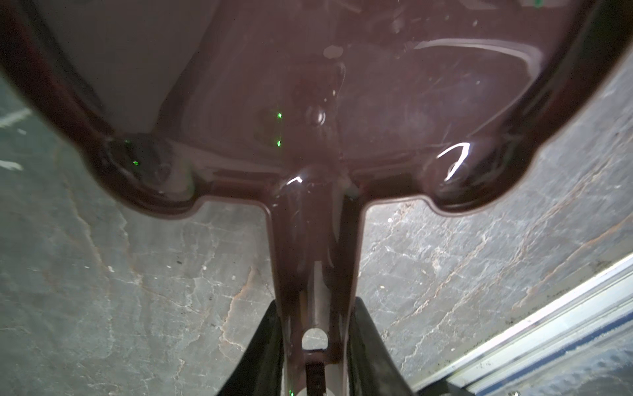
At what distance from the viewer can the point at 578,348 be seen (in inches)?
7.35

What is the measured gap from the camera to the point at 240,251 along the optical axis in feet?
0.448

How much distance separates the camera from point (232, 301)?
0.157m

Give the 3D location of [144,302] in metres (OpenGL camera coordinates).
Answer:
(-0.121, -0.075, -0.156)

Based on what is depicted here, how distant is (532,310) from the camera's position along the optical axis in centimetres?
16.8

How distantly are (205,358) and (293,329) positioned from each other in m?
0.170

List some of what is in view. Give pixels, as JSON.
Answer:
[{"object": "dustpan", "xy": [309, 103]}]

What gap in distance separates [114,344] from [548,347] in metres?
0.360

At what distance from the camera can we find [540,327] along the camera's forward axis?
0.583 ft

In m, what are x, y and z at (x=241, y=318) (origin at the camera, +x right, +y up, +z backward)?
(-0.056, -0.090, -0.165)

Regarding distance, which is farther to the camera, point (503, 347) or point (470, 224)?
point (503, 347)

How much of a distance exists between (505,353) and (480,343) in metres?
0.031

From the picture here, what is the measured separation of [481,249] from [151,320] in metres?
0.235

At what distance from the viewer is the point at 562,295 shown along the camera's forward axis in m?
0.161

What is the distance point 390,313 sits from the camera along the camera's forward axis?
0.166 m

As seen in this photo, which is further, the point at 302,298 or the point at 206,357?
the point at 206,357

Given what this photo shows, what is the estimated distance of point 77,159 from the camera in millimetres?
109

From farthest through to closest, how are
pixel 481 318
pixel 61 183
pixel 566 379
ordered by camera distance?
1. pixel 566 379
2. pixel 481 318
3. pixel 61 183
